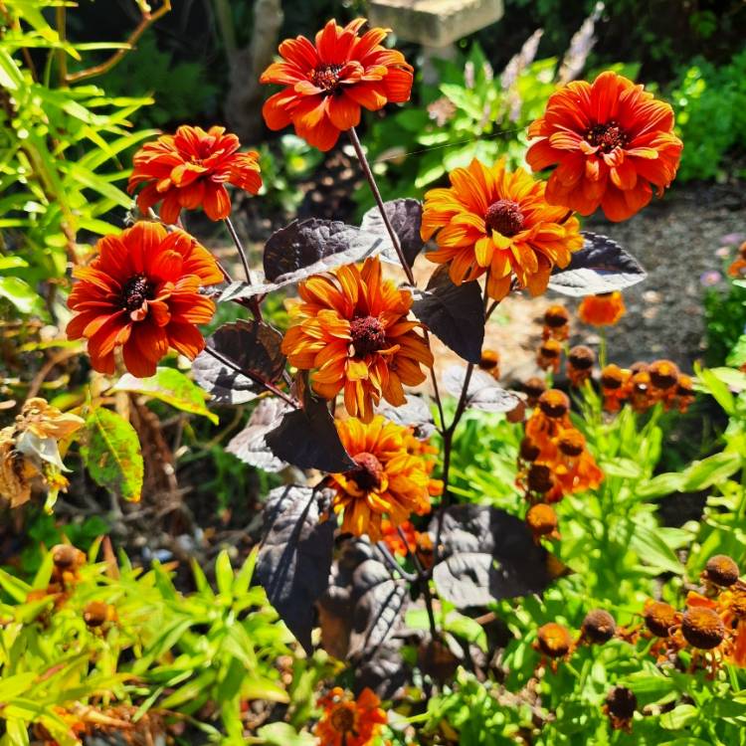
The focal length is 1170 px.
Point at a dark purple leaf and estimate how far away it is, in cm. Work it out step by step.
Location: (295, 557)
Edges: (293, 485), (307, 652)
Size in pixels = √((307 − 293)² + (652 − 485)²) = 168 px
True size ≈ 8.3 cm
Depth = focal length × true size ÷ size in pixels = 1170 × 8.3 ÷ 168 = 57.8 cm
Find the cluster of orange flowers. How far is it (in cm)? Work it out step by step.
Location: (356, 297)
Edges: (68, 327), (674, 173)
Size in pixels = √((674 − 68)² + (327 − 173)²) = 625 px
True size ≈ 27.0 cm
Depth = focal length × true size ÷ size in pixels = 1170 × 27.0 ÷ 625 = 50.5 cm
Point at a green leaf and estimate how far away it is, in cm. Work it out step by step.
Location: (169, 391)
Edges: (122, 376), (217, 416)
Size in pixels = √((217 − 122)² + (416 − 376)²) = 103 px
True size ≈ 5.8 cm
Depth = focal length × true size ÷ size in pixels = 1170 × 5.8 ÷ 103 = 65.9 cm
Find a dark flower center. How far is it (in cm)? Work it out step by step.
Location: (607, 136)
Edges: (586, 135), (629, 138)
Size in pixels = √((629 − 586)² + (138 − 135)²) = 43 px
True size ≈ 1.8 cm
Depth = focal length × true size ÷ size in pixels = 1170 × 1.8 ÷ 43 = 49.0 cm
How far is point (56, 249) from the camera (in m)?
0.750
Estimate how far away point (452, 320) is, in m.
0.513
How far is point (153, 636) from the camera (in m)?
0.724
